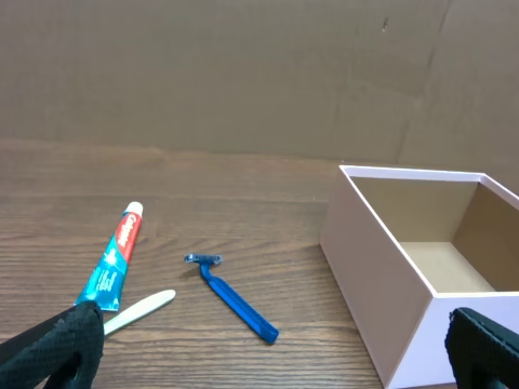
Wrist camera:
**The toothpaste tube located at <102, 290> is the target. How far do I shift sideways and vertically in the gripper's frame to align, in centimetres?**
Left 14.9 centimetres / down 12.9 centimetres.

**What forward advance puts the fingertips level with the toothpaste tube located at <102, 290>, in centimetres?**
15.9 centimetres.

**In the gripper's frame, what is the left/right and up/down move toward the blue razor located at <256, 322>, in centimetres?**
Left 1.8 centimetres / down 15.4 centimetres.

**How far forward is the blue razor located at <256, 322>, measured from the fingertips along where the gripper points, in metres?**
0.148 metres.

